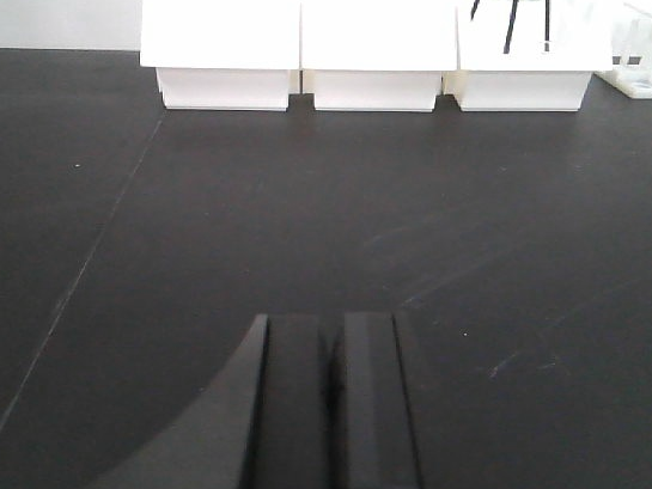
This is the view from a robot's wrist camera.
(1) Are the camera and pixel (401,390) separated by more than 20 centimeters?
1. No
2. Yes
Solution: 1
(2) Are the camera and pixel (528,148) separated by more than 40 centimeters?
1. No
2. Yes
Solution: 2
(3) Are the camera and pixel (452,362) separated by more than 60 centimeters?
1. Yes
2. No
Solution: 2
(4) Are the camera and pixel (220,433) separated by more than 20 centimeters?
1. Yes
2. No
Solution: 2
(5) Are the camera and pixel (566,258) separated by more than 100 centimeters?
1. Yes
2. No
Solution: 2
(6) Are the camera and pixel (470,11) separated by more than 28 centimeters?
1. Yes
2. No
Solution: 1
